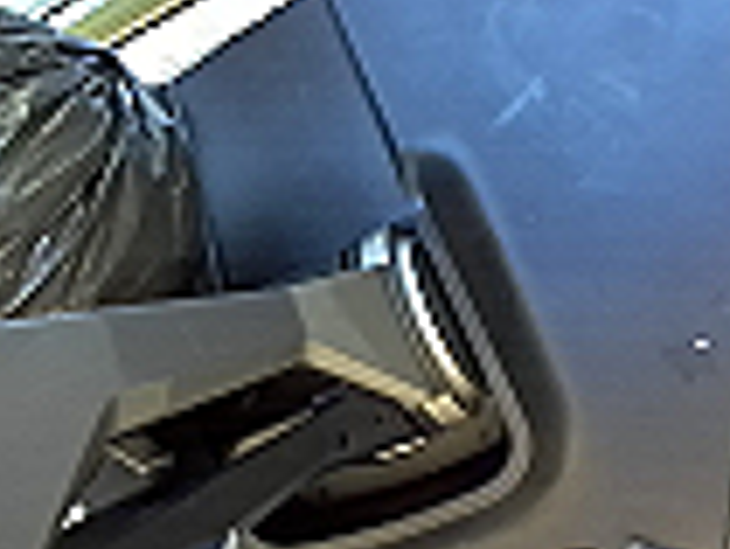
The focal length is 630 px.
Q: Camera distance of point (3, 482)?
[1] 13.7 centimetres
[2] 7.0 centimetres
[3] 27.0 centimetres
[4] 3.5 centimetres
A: 1
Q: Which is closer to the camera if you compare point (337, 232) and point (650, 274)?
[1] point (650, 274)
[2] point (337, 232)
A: 1
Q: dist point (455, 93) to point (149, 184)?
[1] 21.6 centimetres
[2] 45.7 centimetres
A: 1
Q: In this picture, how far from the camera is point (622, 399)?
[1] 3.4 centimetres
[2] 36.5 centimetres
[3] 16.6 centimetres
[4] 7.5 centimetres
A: 2
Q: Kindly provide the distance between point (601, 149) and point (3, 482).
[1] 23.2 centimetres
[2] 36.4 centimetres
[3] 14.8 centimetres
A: 2
